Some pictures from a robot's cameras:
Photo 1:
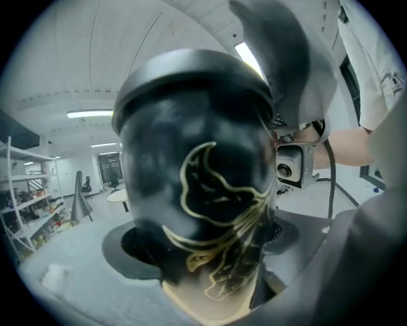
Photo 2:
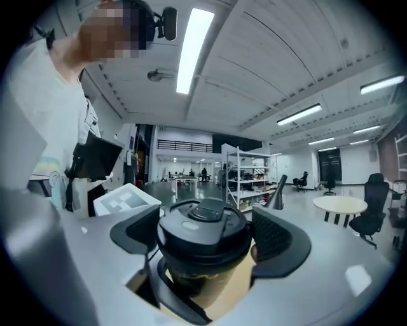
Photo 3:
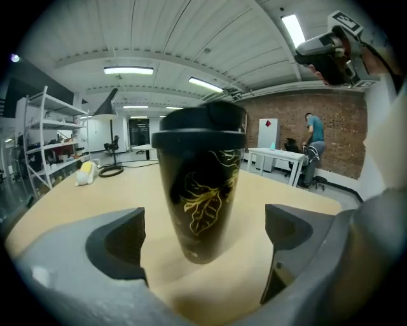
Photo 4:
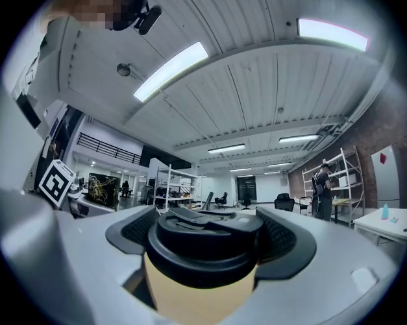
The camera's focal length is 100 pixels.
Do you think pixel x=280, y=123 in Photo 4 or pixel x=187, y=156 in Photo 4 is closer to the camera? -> Pixel x=280, y=123 in Photo 4
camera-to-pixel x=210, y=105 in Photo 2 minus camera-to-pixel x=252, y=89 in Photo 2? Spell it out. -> Sixty-three centimetres
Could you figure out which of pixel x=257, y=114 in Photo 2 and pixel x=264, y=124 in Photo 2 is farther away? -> Pixel x=264, y=124 in Photo 2
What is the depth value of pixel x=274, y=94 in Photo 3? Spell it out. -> Two hundred thirty-one centimetres
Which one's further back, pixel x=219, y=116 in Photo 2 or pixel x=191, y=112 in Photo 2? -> Pixel x=219, y=116 in Photo 2
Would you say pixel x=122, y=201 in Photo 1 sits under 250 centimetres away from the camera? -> Yes
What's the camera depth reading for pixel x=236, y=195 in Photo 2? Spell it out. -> Two hundred fifty-four centimetres
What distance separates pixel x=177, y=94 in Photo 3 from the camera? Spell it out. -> Three hundred twenty-nine centimetres
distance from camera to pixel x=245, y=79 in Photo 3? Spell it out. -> Two hundred twenty-nine centimetres
